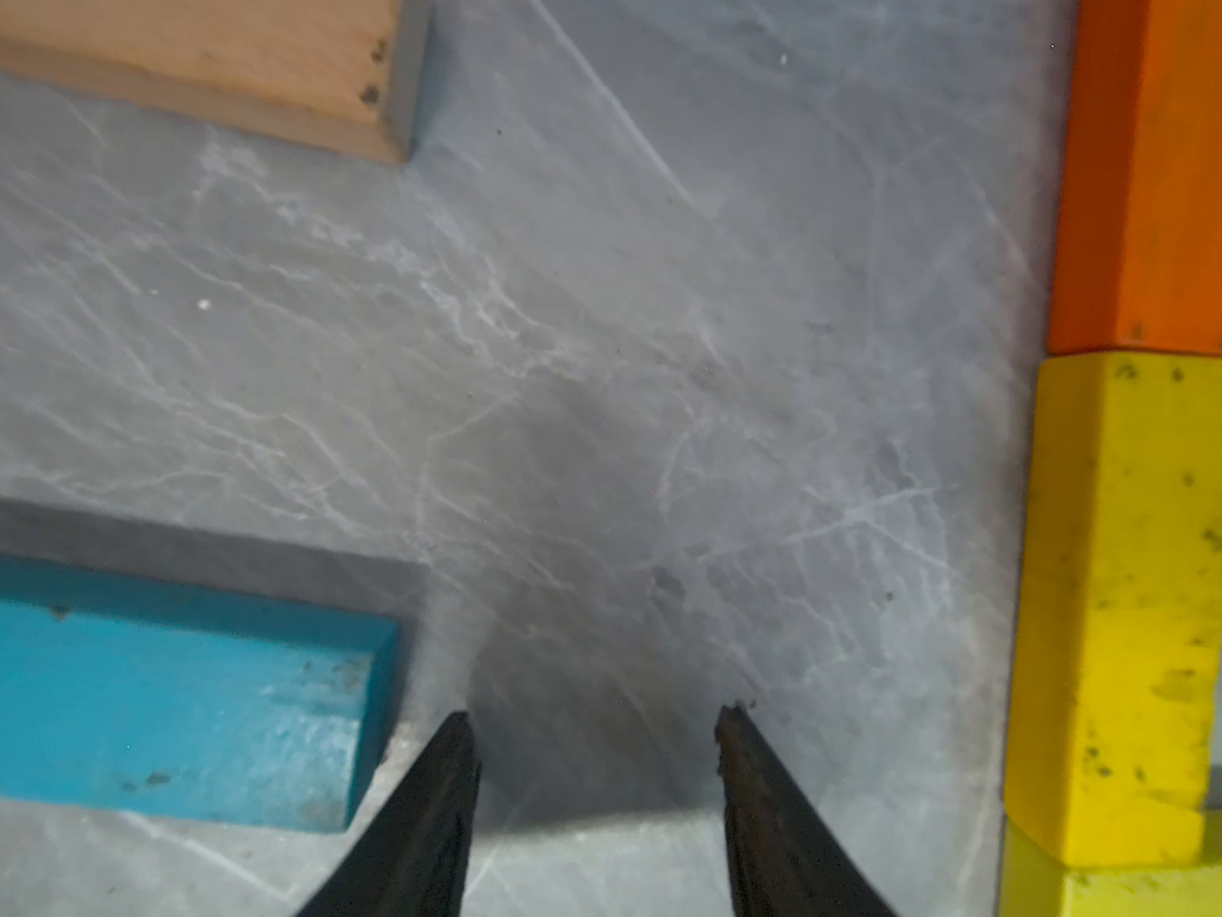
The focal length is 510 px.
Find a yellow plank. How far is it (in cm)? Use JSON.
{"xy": [1136, 428], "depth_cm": 9.3}
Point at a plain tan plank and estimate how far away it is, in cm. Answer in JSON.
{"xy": [306, 71], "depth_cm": 7.7}
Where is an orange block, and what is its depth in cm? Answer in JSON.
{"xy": [1177, 65], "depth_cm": 9.1}
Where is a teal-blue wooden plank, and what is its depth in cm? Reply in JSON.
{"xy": [72, 685], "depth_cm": 7.9}
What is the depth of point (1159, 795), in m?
0.098
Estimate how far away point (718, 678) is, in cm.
10.4
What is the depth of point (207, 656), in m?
0.081
